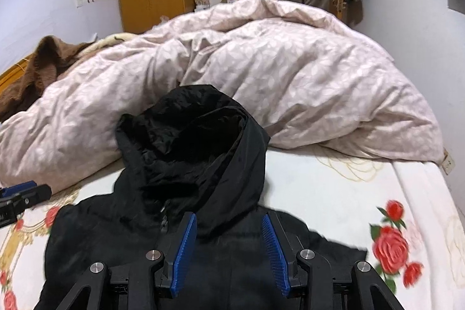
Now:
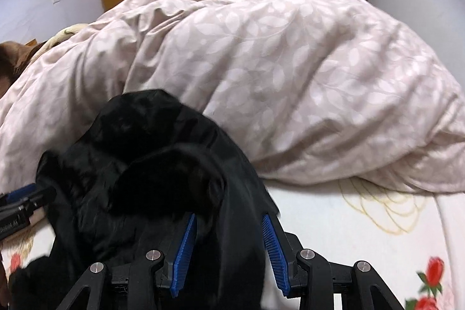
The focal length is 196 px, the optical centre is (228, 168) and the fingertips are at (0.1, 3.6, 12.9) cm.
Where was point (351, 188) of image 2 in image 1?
[322, 153]
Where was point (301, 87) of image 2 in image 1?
[284, 87]
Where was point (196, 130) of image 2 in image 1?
[229, 106]
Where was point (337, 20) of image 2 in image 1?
[305, 50]
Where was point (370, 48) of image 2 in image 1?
[325, 64]
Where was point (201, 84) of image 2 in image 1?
[231, 84]
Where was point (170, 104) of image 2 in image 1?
[215, 92]
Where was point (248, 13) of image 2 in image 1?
[257, 48]
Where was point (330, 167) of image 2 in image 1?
[303, 133]
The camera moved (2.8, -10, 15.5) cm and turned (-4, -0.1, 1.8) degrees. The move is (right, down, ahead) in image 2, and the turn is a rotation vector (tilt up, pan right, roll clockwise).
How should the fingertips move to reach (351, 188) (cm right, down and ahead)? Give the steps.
In image 1: (322, 153)
Lens distortion: too large to triangulate
Estimated depth ≈ 25.0 cm
Right of the camera ≈ 18.5 cm
Down from the camera ≈ 3.0 cm
From the fingertips = (right, down, depth) - fingertips = (18.5, 3.0, 25.0) - (0.1, 3.6, 12.9) = (18.4, -0.6, 12.1) cm
Would closing now pinch that exact spot? no
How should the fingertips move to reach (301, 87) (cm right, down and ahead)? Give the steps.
In image 1: (284, 87)
Lens distortion: too large to triangulate
Estimated depth ≈ 17.3 cm
Right of the camera ≈ 7.3 cm
Down from the camera ≈ -8.1 cm
From the fingertips = (right, down, depth) - fingertips = (7.3, -8.1, 17.3) - (0.1, 3.6, 12.9) = (7.2, -11.7, 4.4) cm
Would closing now pinch that exact spot? no
